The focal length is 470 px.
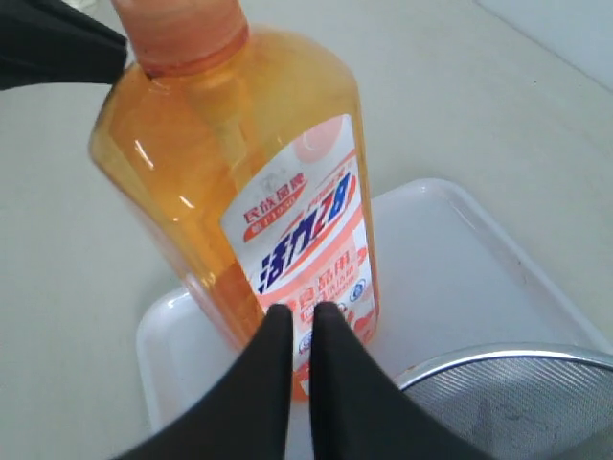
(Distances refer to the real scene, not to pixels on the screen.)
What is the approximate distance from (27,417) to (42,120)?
0.335 metres

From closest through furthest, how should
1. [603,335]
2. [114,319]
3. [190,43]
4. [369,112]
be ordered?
1. [190,43]
2. [603,335]
3. [114,319]
4. [369,112]

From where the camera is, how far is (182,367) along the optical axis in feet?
1.017

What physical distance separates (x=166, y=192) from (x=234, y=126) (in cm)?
2.7

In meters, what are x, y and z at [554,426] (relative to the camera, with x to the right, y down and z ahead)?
(0.107, 0.093, 0.206)

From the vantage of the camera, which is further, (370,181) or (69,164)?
(69,164)

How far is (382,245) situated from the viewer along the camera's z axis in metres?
0.346

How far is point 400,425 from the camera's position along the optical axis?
6.7 cm

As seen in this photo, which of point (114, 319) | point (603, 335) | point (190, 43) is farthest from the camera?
point (114, 319)

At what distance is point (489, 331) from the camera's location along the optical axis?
29.5 centimetres

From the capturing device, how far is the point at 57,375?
0.323 meters

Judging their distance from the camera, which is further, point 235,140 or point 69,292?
point 69,292

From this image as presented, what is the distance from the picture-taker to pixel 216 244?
0.147 metres

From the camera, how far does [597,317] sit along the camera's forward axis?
29.0 centimetres

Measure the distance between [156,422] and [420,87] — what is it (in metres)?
0.359

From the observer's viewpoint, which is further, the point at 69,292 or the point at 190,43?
the point at 69,292

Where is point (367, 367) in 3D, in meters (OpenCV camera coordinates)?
(0.011, 0.028, 0.083)

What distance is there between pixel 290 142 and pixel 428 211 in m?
0.242

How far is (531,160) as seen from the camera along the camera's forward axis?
1.237 ft

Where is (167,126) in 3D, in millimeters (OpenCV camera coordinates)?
(-40, -24, 136)

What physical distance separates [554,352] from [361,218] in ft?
0.340

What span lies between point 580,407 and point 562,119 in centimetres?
27.1

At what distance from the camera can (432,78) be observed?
46.1cm
